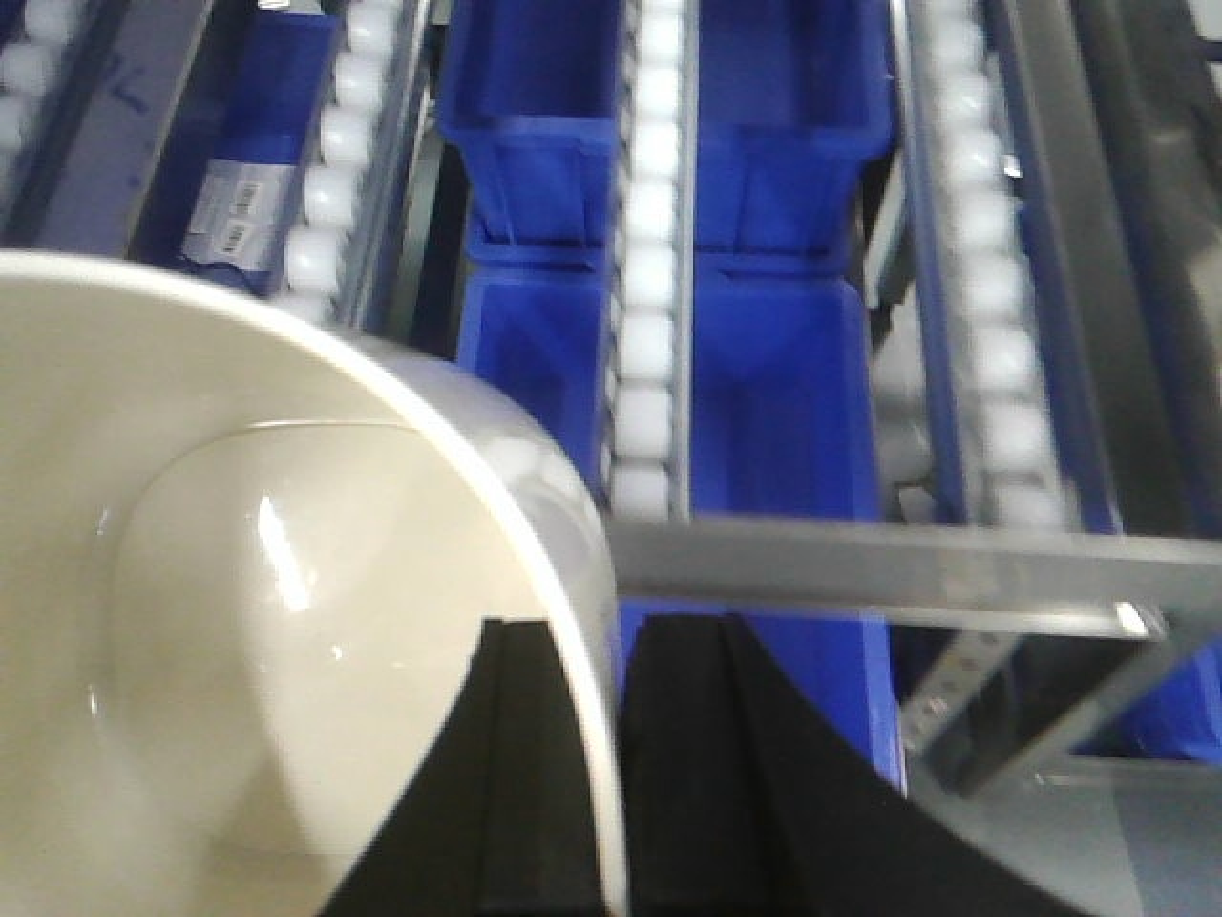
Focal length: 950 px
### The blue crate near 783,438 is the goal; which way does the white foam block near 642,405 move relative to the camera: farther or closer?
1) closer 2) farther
2

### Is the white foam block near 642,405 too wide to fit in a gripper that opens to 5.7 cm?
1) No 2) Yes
1

